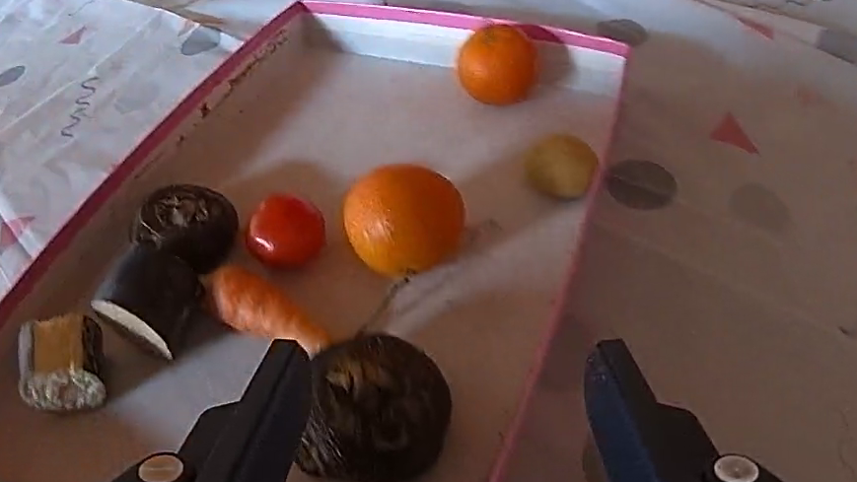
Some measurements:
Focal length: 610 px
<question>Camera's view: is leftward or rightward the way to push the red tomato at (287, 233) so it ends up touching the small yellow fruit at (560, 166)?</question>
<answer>rightward</answer>
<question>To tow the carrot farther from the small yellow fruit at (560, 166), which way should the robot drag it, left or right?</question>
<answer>left</answer>
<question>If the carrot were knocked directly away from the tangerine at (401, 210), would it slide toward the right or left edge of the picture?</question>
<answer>left</answer>
